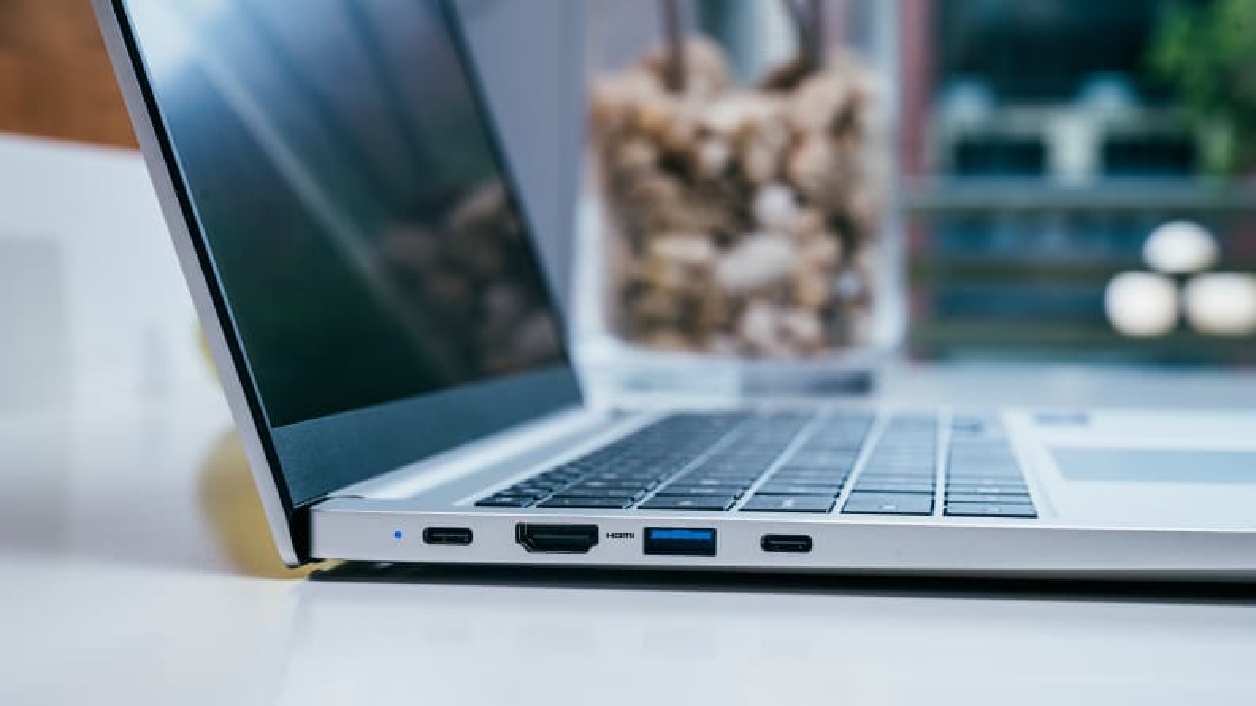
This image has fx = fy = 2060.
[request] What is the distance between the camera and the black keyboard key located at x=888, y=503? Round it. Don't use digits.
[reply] thirty-eight centimetres
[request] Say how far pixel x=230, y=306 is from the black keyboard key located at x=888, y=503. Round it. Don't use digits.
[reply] thirteen centimetres
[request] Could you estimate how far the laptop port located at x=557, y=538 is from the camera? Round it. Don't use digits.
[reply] thirty-seven centimetres
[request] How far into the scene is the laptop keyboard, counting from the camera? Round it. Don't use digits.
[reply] forty-four centimetres
